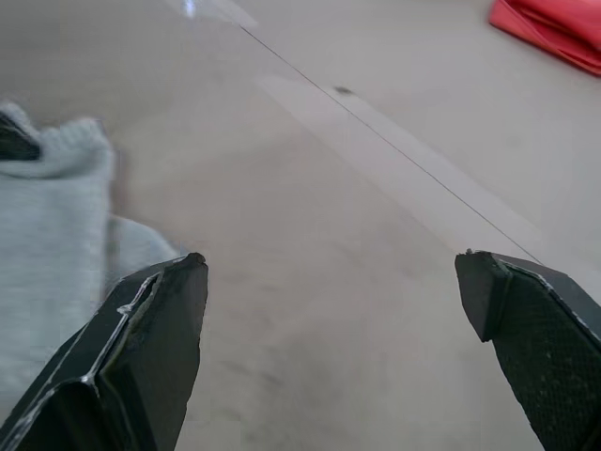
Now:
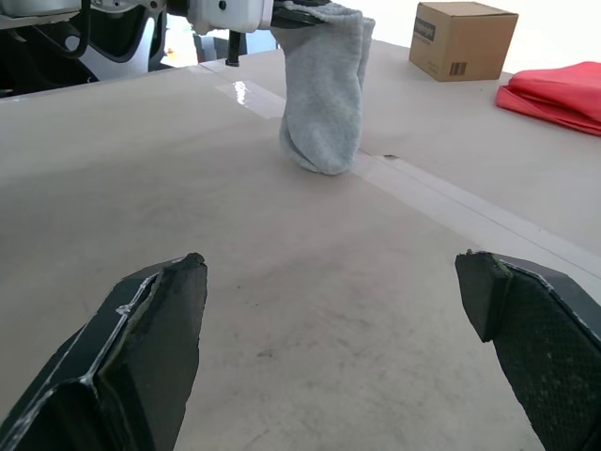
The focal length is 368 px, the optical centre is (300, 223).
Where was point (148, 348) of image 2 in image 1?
on the gripper
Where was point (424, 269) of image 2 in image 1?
[364, 286]
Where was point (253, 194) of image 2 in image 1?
[137, 142]
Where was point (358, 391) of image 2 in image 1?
out of view
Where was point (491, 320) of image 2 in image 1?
on the gripper
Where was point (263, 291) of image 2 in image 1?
hidden
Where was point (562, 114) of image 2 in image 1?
[565, 43]
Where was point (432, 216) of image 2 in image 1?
[386, 194]
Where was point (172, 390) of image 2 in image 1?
on the gripper
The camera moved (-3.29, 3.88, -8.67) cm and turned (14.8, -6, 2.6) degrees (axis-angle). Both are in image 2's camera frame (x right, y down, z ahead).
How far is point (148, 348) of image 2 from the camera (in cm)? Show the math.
Match in image 1: it moves with the camera, so can't triangulate
Depth by eye ≈ 6.5 cm
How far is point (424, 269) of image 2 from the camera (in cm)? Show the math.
Match in image 1: (364, 286)
Lens distortion: small
Without the rotation = (364, 286) rotated by (-14.8, 6, -2.6) degrees = (417, 390)
Shift in y = 390 - 269 = 121 px
Pixels from centre = 390 - 223 = 167 px
Depth = (focal length * move down - pixels from centre * move ahead) / shift = (368 * 3.88 - 167 * (-8.67)) / 121 = (1427.84 - (-1447.89)) / 121 = 2875.73 / 121 = 23.8 cm
